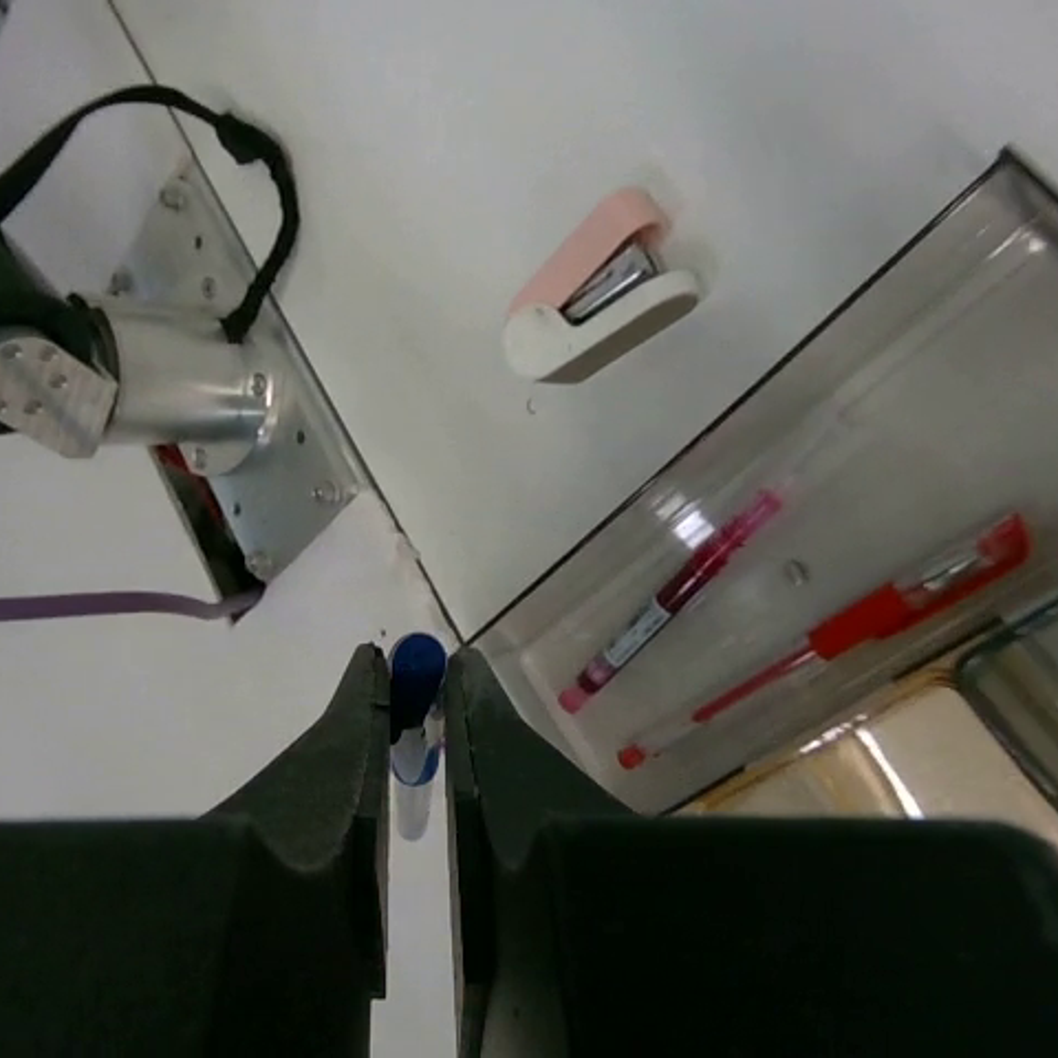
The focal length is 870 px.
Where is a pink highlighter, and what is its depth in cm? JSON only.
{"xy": [713, 556], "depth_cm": 28.8}
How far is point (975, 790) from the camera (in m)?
0.247
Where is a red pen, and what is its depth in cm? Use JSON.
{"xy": [977, 563], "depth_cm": 23.8}
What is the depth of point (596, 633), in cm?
32.1
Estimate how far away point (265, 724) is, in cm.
44.7
